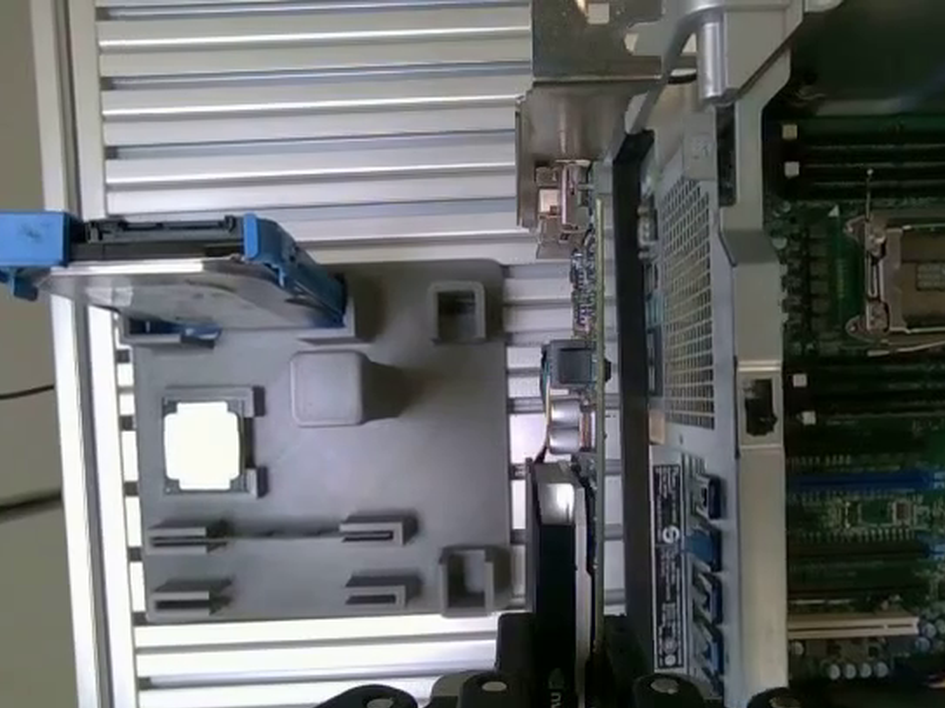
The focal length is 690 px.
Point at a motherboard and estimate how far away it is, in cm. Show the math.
Position in the image: (923, 227)
Edges: (918, 117), (918, 674)
Size in pixels = 674 - 117 = 557 px
Actual size: about 31.4 cm
Distance from the camera = focal length * actual size / size in pixels = 690 * 31.4 / 557 = 38.9 cm
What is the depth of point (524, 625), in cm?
15.0
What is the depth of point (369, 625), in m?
0.41
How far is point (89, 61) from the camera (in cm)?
39.8
